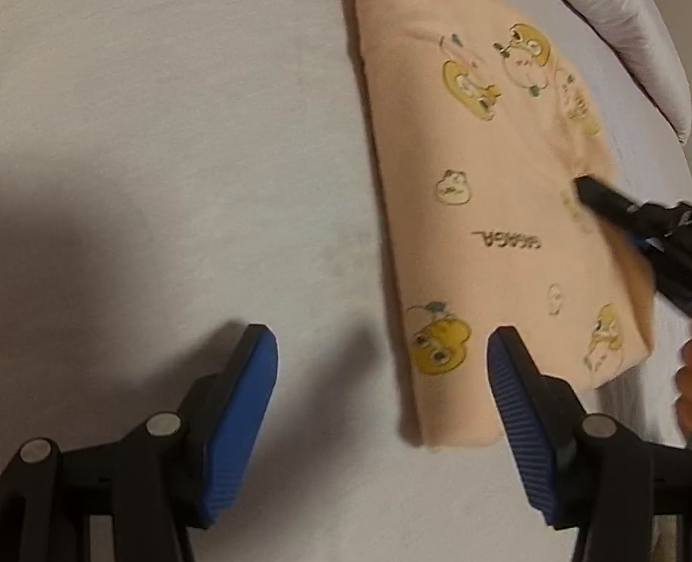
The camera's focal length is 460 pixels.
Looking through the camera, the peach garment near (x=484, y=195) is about 165 millimeters away.
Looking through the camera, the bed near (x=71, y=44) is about 115 millimeters away.
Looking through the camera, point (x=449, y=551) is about 157 millimeters away.
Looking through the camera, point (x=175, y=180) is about 132 millimeters away.
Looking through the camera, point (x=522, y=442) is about 87 millimeters away.
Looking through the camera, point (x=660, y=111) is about 593 millimeters away.
